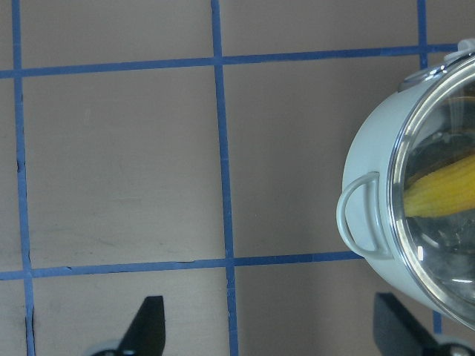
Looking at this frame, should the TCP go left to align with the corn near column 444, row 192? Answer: nope
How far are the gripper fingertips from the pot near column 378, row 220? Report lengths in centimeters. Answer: Something like 15.1 centimeters.
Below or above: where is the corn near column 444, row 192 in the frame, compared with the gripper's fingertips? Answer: The corn near column 444, row 192 appears above the gripper's fingertips in the frame.
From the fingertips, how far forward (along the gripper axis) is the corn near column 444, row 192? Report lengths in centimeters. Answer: 16.1 centimeters in the pointing direction.
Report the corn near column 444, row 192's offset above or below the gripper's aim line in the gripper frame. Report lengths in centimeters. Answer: Go 2.8 centimeters up.
